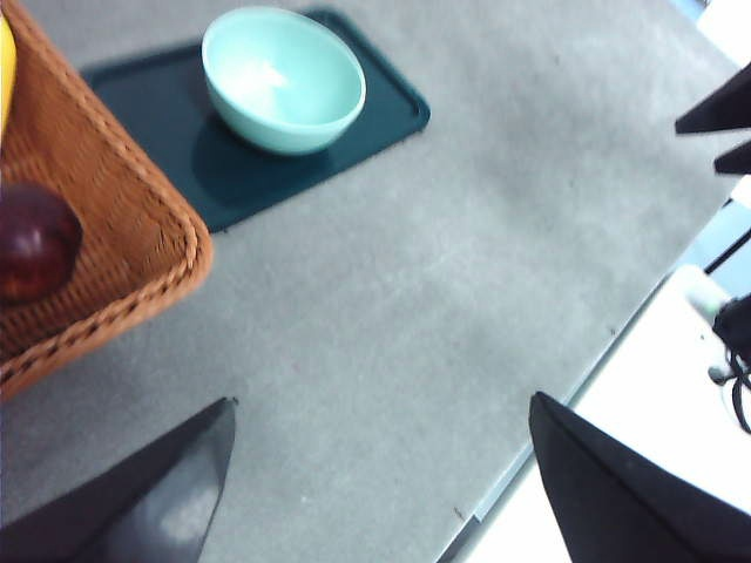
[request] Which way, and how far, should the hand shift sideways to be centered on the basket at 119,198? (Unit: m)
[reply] left by 0.162
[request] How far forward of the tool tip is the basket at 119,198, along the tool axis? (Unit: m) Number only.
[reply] 0.216
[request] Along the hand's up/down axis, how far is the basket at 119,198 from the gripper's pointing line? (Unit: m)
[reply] up by 0.005
